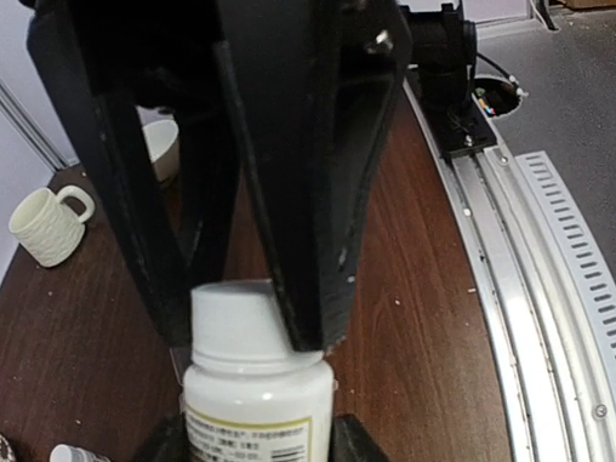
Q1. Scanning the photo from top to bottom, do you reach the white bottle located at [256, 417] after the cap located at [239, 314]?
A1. yes

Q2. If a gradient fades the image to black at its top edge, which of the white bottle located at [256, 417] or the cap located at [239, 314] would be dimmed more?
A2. the cap

